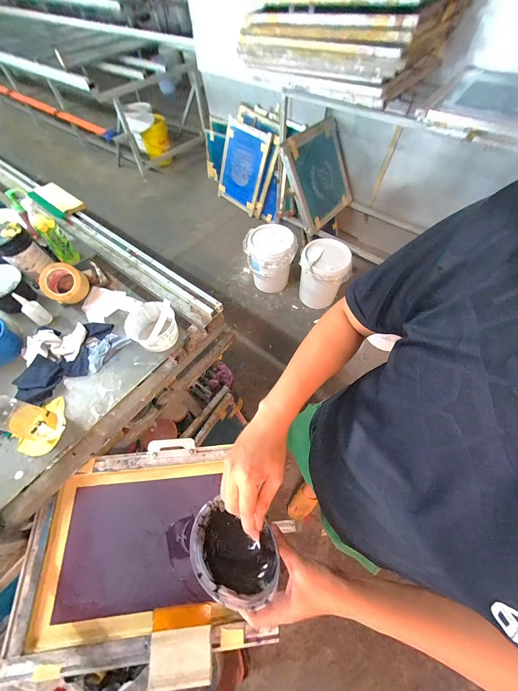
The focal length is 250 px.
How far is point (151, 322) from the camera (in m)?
0.642
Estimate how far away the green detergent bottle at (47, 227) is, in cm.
79.3
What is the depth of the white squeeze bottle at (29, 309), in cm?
72.4
